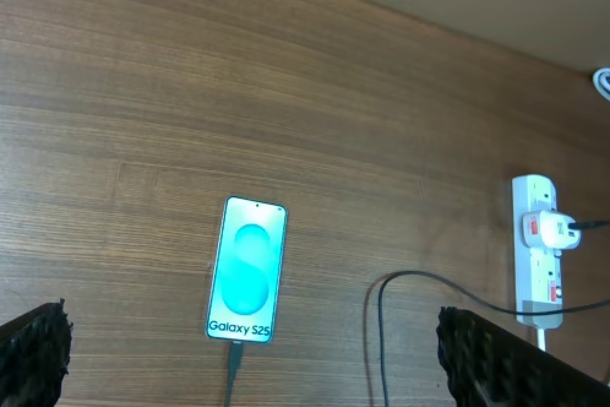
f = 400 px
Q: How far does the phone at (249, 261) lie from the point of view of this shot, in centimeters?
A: 42.3cm or so.
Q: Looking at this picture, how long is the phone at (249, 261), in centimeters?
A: I'd say 14.4cm.
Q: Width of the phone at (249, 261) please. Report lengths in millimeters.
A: Best guess: 72mm.
